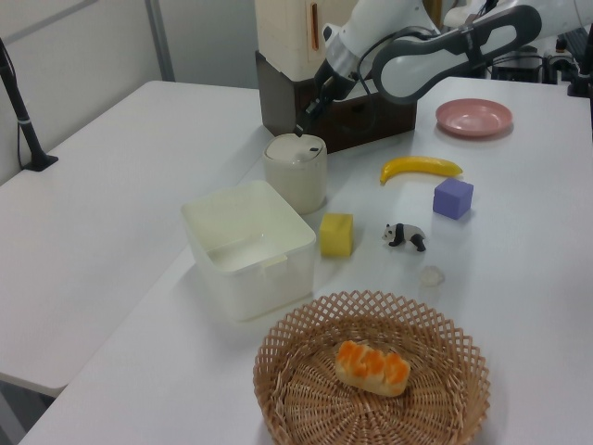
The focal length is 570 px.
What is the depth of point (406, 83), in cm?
89.5
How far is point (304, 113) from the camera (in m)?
1.076
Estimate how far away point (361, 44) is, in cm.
97.6
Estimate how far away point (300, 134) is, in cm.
115.9
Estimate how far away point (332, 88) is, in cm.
105.0
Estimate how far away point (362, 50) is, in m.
0.982
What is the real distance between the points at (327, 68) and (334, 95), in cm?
5.2
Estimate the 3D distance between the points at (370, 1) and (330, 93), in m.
0.183
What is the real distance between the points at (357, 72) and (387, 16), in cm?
11.7
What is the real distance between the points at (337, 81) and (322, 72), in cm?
3.4
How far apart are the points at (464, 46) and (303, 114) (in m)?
0.338
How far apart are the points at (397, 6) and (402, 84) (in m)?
0.136
